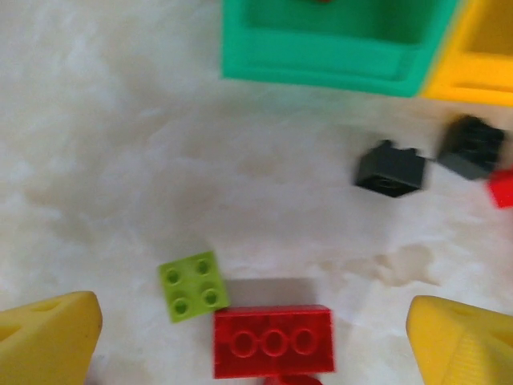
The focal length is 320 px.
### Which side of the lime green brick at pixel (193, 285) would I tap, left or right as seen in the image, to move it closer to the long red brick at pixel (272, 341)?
left

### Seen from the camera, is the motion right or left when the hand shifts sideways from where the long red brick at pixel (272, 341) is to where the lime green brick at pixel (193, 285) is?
left

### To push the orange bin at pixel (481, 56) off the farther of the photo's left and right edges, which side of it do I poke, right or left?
right

